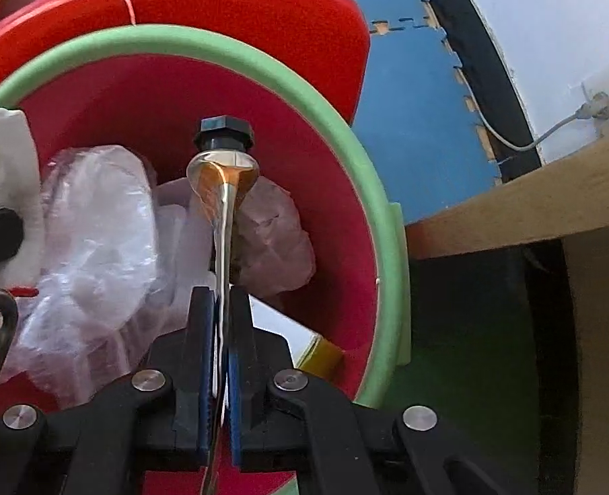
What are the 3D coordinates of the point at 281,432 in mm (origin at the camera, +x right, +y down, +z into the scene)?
(-3, 39, 81)

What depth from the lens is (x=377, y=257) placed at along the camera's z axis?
182 millimetres

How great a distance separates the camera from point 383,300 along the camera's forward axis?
0.18 m

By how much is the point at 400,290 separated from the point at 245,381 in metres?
0.10

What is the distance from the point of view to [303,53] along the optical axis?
0.692ft

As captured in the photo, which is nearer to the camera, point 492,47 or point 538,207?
point 538,207

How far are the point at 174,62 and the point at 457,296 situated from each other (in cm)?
65.5

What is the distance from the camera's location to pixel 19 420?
6.3cm

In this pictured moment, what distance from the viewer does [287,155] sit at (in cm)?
23.0

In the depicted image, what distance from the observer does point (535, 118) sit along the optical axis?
585mm

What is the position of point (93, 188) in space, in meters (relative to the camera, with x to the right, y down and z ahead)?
(-0.109, -0.029, 0.194)

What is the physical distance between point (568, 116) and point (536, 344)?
0.44 metres

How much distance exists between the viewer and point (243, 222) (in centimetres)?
26.8

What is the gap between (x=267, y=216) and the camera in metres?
0.27

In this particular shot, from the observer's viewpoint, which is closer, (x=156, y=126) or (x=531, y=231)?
(x=531, y=231)

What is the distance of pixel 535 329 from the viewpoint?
0.72 meters

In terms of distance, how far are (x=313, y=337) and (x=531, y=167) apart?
0.62 meters

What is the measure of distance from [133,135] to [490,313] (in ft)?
2.28

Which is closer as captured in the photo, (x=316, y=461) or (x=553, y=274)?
(x=316, y=461)

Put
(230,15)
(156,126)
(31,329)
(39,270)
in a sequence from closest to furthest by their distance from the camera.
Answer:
(39,270) < (31,329) < (230,15) < (156,126)

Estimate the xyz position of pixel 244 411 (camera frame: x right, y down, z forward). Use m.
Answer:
(-0.011, 0.036, 0.084)

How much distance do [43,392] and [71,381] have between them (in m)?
0.03

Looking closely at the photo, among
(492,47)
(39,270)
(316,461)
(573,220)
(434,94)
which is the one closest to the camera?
(316,461)
